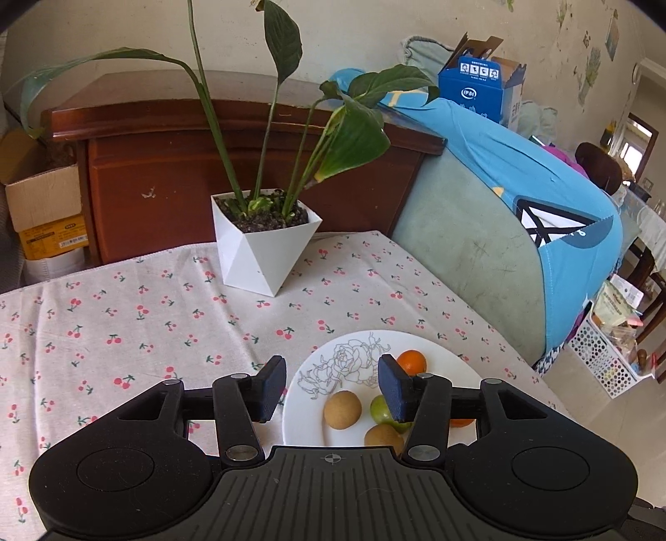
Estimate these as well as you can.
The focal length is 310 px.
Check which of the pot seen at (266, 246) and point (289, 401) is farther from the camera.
Between the pot seen at (266, 246) and point (289, 401), the object deeper in the scene is the pot seen at (266, 246).
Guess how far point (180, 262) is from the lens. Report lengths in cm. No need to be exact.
The camera sees point (180, 262) at a depth of 31 centimeters.
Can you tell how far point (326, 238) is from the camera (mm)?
Measured from the camera, point (326, 238) is 430 millimeters away.
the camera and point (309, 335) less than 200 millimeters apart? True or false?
False
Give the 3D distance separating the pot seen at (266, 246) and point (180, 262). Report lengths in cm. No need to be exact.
A string stretched from the pot seen at (266, 246) to point (180, 262) would measure 12 centimeters.
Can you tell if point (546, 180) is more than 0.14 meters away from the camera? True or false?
True
